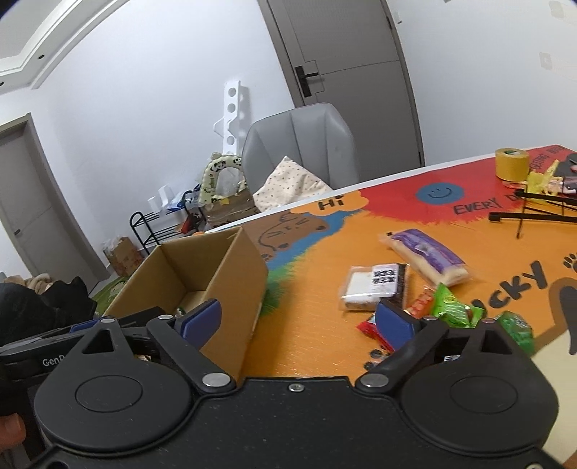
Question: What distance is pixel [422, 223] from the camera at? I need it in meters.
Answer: 0.399

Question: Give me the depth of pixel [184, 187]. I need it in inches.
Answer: 81.9

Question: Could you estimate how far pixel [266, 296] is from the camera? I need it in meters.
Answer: 0.374

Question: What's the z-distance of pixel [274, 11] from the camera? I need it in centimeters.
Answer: 138.6

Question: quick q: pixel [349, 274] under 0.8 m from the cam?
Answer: Yes

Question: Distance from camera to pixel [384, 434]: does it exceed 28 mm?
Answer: Yes

